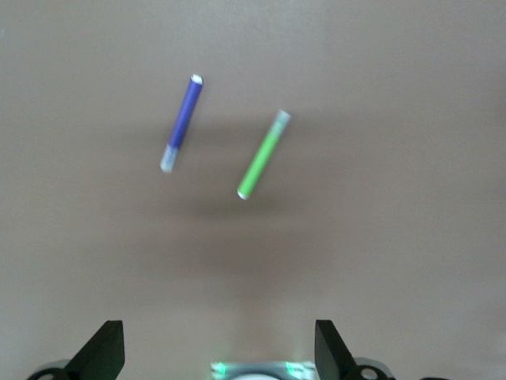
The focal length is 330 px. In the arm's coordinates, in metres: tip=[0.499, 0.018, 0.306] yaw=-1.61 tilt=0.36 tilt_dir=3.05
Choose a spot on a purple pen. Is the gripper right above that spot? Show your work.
Purple pen: pixel (196, 83)
Spot straight below the gripper: (236, 149)
Error right in the image ~ -0.048 m
Error up in the image ~ 0.088 m
Image right, in the arm's axes = (cos(yaw), sin(yaw)) = (cos(-1.61), sin(-1.61)) = (-0.039, -0.999)
Image up, in the arm's axes = (-sin(yaw), cos(yaw)) = (0.999, -0.039)
Move = error right * image right + error up * image up = -0.048 * (-0.039, -0.999) + 0.088 * (0.999, -0.039) = (0.090, 0.045) m
Target = tip + move = (0.499, 0.018) + (0.090, 0.045) = (0.589, 0.063) m
Distance to move = sqrt(0.090**2 + 0.045**2) = 0.101 m
Lined up (within 0.02 m)? 0.101 >= 0.02, so no
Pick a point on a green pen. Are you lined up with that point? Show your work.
Green pen: pixel (266, 148)
Spot straight below the gripper: (236, 149)
Error right in the image ~ 0.042 m
Error up in the image ~ 0.003 m
Image right, in the arm's axes = (cos(yaw), sin(yaw)) = (cos(-1.61), sin(-1.61)) = (-0.039, -0.999)
Image up, in the arm's axes = (-sin(yaw), cos(yaw)) = (0.999, -0.039)
Move = error right * image right + error up * image up = 0.042 * (-0.039, -0.999) + 0.003 * (0.999, -0.039) = (0.001, -0.042) m
Target = tip + move = (0.499, 0.018) + (0.001, -0.042) = (0.500, -0.024) m
Distance to move = sqrt(0.001**2 + (-0.042)**2) = 0.042 m
Lined up (within 0.02 m)? 0.042 >= 0.02, so no
